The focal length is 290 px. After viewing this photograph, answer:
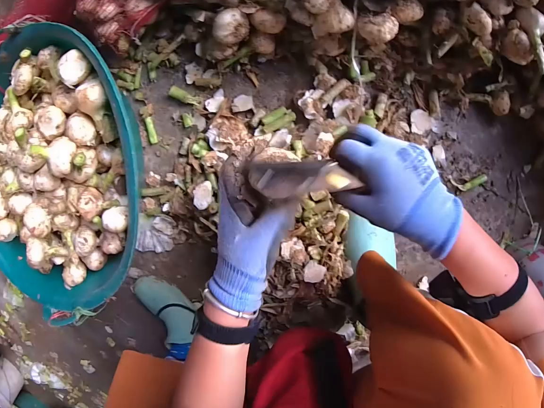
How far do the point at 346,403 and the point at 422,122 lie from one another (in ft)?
1.480

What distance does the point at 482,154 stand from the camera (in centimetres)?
45.5

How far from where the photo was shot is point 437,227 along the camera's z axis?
0.234m

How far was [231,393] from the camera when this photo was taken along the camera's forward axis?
10.56 inches

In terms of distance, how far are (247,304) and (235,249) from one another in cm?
5.8

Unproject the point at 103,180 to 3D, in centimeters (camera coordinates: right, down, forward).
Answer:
(-28.1, -4.3, 42.7)

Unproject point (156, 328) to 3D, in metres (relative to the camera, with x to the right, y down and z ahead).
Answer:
(-0.302, 0.317, 0.659)

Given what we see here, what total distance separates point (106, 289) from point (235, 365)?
0.275 meters

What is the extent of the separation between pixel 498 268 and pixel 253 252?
24.6cm

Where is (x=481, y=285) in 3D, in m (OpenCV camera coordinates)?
(0.210, 0.079, 0.228)

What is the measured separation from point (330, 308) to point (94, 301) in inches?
16.66

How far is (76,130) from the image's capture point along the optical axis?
34.0 cm

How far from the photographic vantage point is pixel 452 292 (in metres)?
0.278

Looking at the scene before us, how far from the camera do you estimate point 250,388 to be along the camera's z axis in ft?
1.259

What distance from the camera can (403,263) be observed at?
0.528 metres

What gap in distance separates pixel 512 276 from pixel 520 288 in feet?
0.061

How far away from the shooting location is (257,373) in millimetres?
423

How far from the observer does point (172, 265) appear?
0.586 metres
